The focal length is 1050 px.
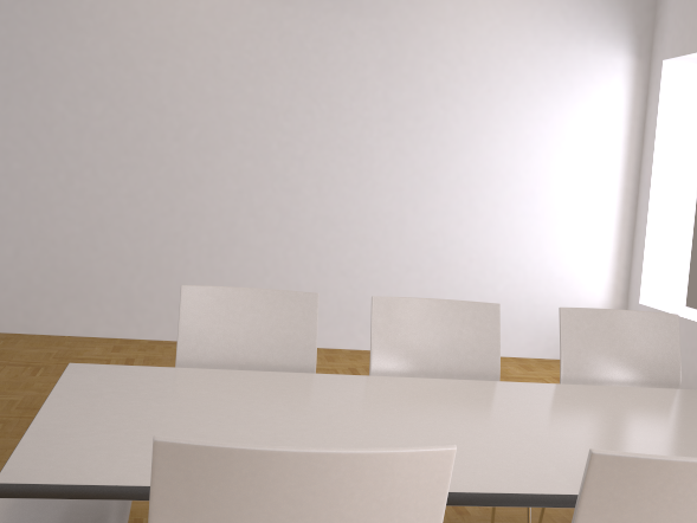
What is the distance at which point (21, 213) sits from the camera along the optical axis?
7.77 meters

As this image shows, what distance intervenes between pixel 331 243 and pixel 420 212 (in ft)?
2.42

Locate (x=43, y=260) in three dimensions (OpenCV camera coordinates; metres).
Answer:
(-2.22, -0.01, 7.81)

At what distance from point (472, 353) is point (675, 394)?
2.40 ft

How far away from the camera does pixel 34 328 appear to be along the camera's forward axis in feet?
25.8

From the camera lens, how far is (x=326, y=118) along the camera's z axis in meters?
8.01

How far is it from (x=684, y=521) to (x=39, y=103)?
266 inches

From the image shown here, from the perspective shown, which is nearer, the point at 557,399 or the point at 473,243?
the point at 557,399

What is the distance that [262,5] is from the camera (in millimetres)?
7870

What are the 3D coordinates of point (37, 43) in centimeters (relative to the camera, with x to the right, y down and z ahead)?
(-223, -157, 767)

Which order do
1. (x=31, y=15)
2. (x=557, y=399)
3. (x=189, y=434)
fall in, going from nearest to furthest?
(x=189, y=434)
(x=557, y=399)
(x=31, y=15)

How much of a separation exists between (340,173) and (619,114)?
2320 mm

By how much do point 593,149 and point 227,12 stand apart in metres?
3.06

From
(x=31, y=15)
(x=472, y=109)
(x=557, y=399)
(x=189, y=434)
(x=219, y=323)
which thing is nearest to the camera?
(x=189, y=434)

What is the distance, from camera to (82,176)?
25.6 ft

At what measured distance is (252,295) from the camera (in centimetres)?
368

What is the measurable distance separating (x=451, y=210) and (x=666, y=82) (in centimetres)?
198

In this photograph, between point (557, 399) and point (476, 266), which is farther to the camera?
point (476, 266)

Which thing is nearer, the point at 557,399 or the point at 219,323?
the point at 557,399

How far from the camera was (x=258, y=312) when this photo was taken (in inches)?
144

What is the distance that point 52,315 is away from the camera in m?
7.86

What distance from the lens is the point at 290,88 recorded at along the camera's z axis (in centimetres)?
795

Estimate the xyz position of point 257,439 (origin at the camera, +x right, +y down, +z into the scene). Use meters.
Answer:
(-0.21, 0.41, 2.43)
